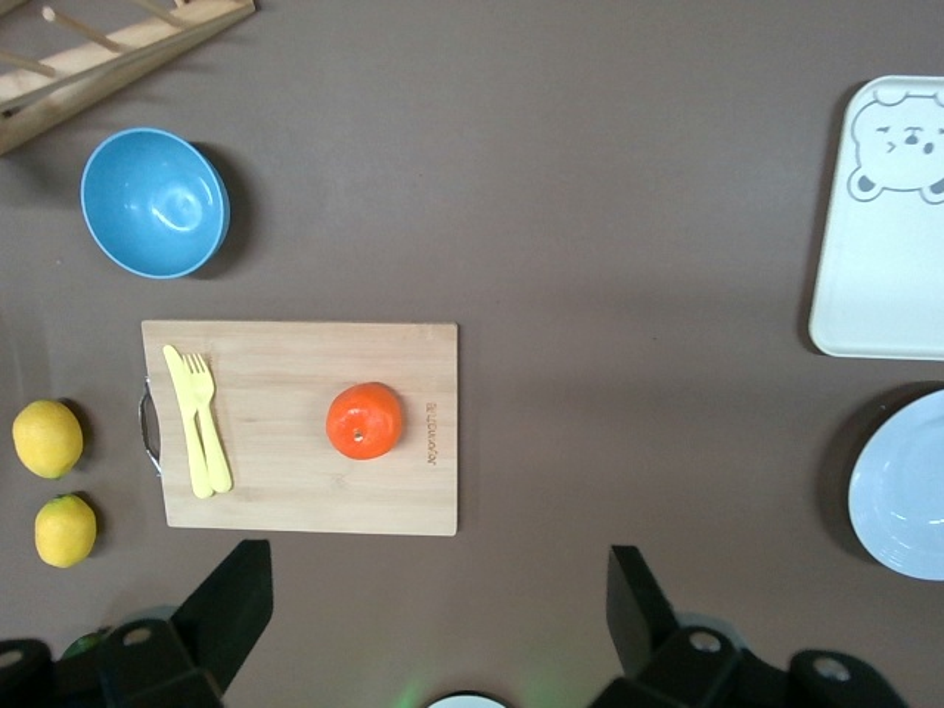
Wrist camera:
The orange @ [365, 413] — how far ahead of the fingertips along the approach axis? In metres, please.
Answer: 0.385
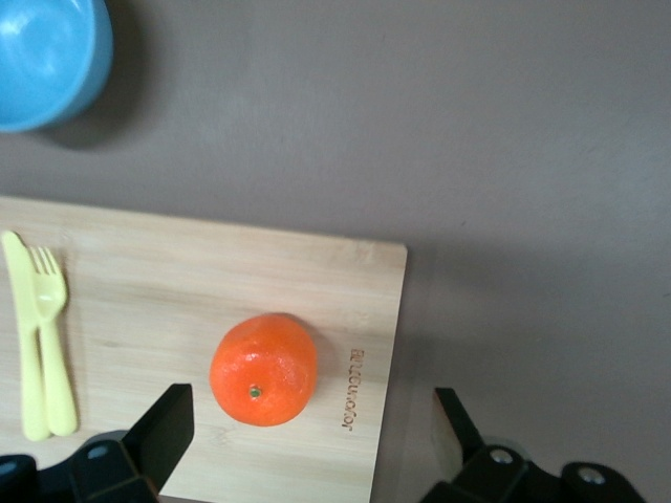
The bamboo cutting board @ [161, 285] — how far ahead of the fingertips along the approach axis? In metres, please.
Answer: 0.153
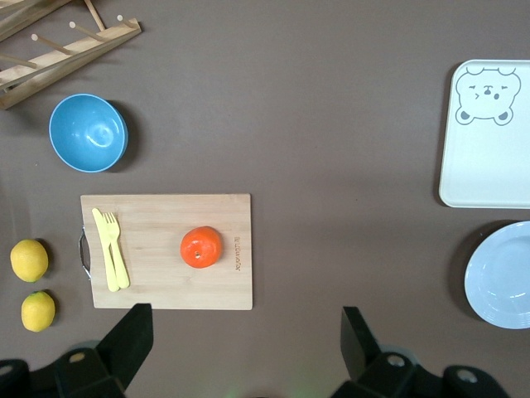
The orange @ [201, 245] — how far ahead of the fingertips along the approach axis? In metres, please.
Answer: 0.406
